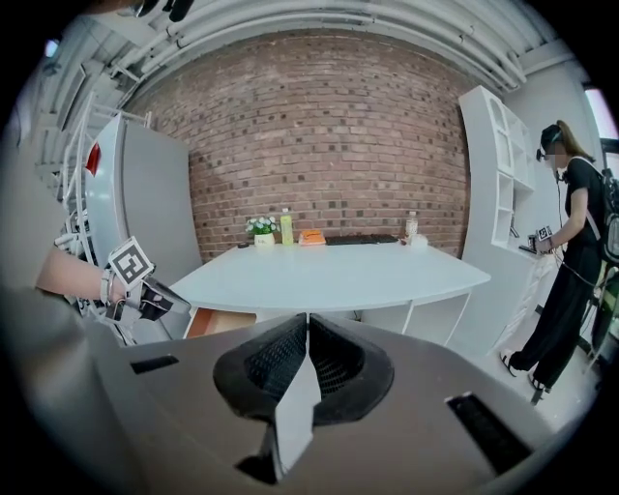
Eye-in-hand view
[request] how far behind the drawer at <218, 321>, depth-wise, is the surface at <174, 281>?
[reply] 5.3 in.
[request] Please report the distance between the lens and the surface at <214, 138>.
[reply] 30.4 in.
[request] Compare the surface at <238, 140> with the surface at <194, 312>: which one is closer to the camera?
[reply] The surface at <194, 312>.
[request] What's the depth to the surface at <226, 198>?
[reply] 35.0 in.
[request] Camera distance of the surface at <302, 150>?
[reply] 31.5 in.
[request] how about the surface at <218, 209>, is it farther than 58 in from the camera
[reply] No.
[request] Please determine how far apart the drawer at <218, 321> and the surface at <226, 198> are.
[reply] 29.6 in.
